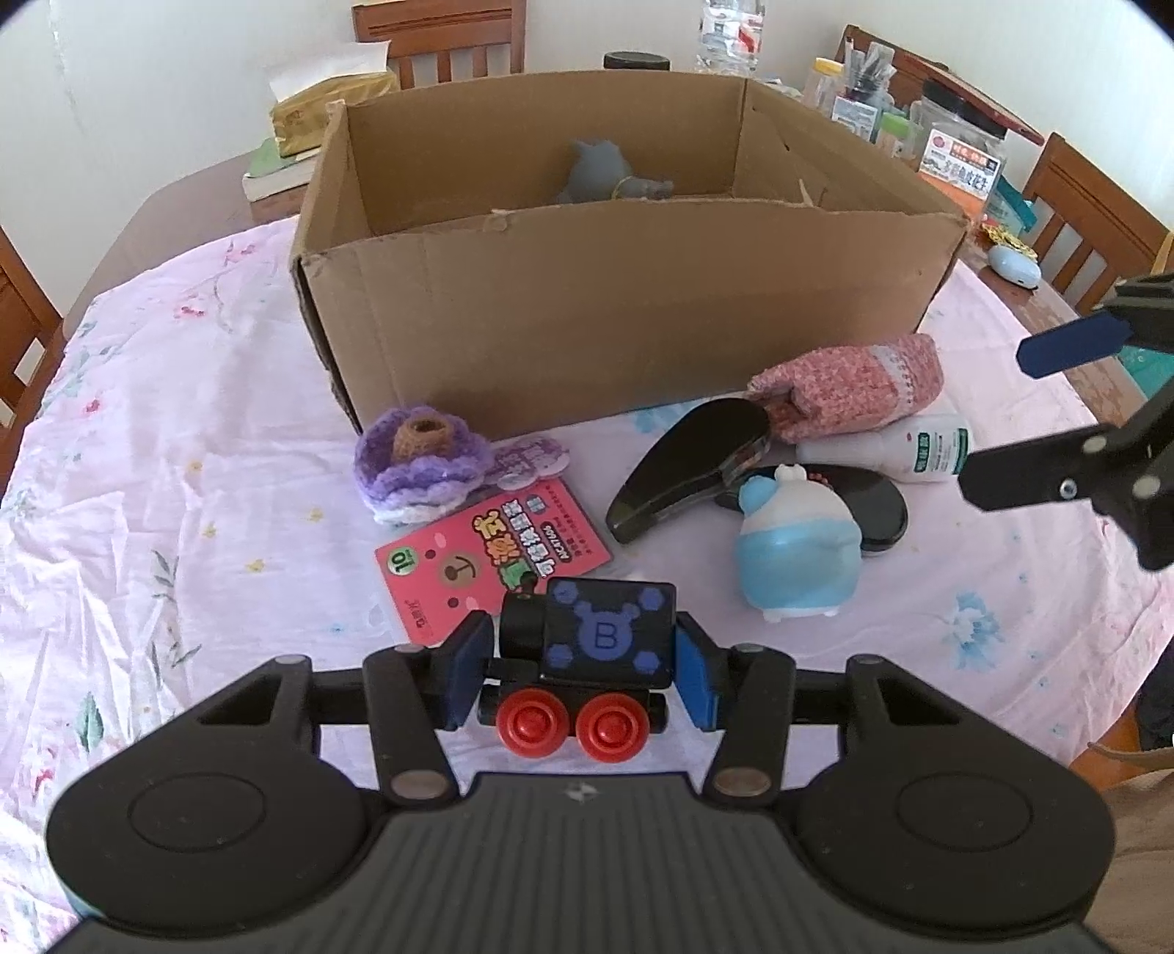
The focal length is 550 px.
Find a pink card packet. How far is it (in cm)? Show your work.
Location: (494, 558)
Edges: (393, 600), (583, 513)
Span in pixels = √((583 − 393)² + (600 − 513)²) = 209 px
True span ≈ 7.6 cm
Depth = focal length × true span / span in pixels = 550 × 7.6 / 209 = 20.0 cm
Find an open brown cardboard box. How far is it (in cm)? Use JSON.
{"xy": [624, 323], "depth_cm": 19.5}
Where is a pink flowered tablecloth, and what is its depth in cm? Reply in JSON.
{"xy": [184, 456], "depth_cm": 22.2}
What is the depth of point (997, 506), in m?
0.123
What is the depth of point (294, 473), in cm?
22.0
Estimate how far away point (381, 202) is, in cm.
31.1
